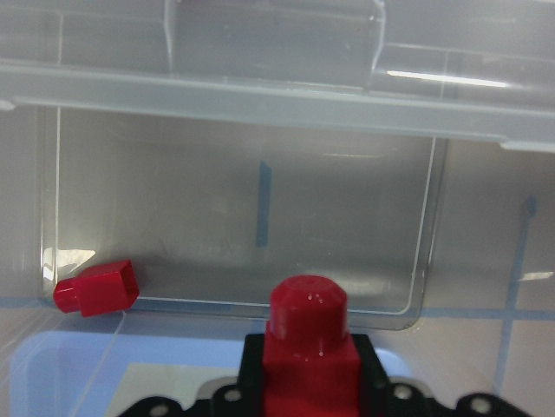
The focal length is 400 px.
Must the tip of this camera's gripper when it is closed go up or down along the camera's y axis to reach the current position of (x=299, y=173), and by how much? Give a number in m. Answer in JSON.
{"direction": "up", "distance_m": 0.088}

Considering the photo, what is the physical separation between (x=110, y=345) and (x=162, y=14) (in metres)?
0.261

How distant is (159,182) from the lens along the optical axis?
329 mm

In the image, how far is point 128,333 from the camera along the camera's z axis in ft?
1.048

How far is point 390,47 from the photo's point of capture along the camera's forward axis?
1.069 ft

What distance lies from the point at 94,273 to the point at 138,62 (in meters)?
0.167

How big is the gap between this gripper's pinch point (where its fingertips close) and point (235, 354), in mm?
171

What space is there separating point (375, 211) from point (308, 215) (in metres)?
0.058

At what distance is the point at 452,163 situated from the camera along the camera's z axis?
0.346 meters

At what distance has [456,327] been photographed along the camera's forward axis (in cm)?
37.0

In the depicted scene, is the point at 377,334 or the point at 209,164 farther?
the point at 377,334

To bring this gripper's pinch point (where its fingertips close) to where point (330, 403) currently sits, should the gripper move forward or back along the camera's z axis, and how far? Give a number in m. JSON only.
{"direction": "back", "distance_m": 0.028}

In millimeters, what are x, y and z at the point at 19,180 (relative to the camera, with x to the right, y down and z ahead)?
(-209, -22, 320)

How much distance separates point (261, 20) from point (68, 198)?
0.210 metres

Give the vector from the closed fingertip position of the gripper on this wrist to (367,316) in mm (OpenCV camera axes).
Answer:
(66, 39, 200)

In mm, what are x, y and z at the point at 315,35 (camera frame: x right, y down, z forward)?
(27, -138, 320)

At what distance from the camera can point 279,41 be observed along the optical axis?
1.046 feet

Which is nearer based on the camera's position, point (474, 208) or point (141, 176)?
point (141, 176)

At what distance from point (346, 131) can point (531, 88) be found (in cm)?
16.2

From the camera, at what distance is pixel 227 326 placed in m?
0.341

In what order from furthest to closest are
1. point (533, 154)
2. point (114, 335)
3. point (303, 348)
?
point (533, 154) > point (114, 335) > point (303, 348)

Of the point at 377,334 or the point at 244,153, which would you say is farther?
the point at 377,334

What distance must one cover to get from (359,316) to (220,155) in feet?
0.613

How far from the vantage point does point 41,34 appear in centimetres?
30.3

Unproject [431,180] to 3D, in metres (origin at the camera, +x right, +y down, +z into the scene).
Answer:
(0.130, -0.024, 0.347)

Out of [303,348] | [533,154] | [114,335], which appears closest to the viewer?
[303,348]

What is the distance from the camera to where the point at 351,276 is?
13.95 inches
